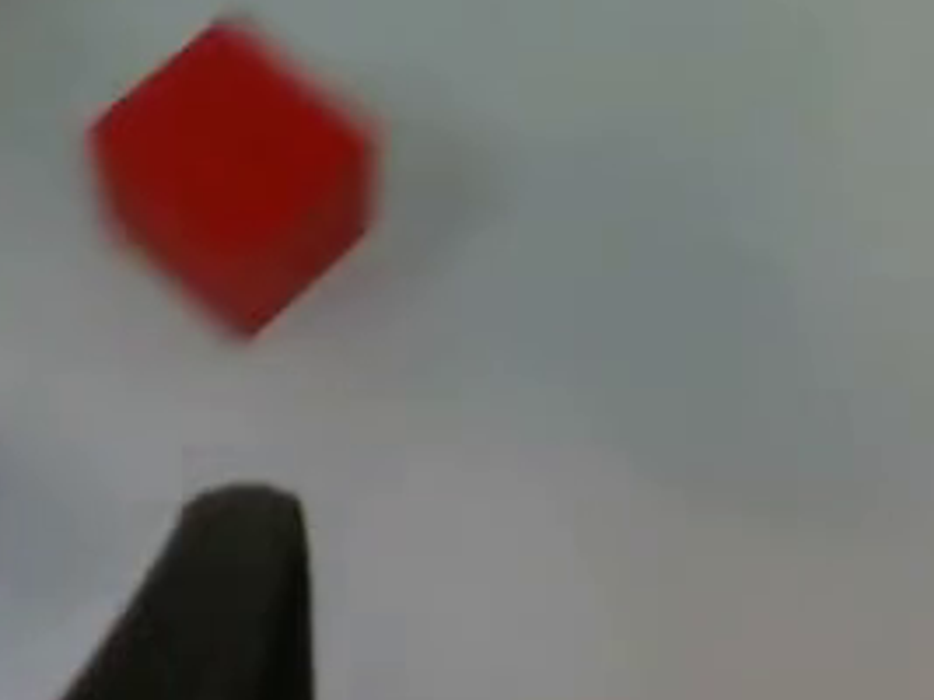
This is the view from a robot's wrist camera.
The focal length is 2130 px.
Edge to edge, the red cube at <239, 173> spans 6.2 cm.
